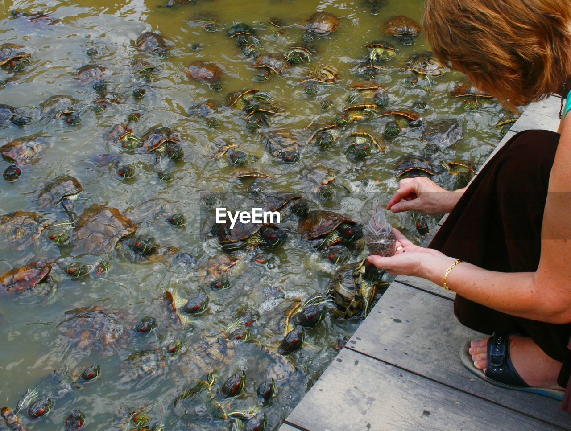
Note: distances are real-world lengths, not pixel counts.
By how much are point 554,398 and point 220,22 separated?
21.8 feet

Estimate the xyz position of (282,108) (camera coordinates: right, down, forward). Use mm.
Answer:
(-40, -1263, 5699)

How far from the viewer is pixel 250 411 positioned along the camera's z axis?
3068 mm

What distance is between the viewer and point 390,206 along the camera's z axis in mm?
3160

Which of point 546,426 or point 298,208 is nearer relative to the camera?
point 546,426

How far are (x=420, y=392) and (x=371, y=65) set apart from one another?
4.78 meters

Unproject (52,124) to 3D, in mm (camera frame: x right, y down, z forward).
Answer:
(-2755, -1081, 5688)

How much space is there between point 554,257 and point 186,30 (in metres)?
6.60

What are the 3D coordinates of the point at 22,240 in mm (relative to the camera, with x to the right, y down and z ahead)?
(-2364, 229, 4332)

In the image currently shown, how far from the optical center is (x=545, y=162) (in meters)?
2.17

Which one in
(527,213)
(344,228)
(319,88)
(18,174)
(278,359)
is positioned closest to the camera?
(527,213)

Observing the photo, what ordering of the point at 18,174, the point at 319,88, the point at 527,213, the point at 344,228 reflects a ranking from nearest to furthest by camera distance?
1. the point at 527,213
2. the point at 344,228
3. the point at 18,174
4. the point at 319,88

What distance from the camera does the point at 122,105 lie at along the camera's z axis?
5941 millimetres

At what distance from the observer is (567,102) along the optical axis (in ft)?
6.21

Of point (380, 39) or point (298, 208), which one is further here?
point (380, 39)

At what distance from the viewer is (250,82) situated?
6.20 metres

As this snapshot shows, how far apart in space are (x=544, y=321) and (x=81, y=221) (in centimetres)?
387

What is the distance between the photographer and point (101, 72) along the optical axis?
6379 millimetres

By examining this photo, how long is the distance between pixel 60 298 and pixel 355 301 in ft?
7.74

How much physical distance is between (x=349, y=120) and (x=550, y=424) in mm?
3830

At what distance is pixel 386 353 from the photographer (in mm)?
2721

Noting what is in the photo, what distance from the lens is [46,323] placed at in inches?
146

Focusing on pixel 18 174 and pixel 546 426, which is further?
pixel 18 174
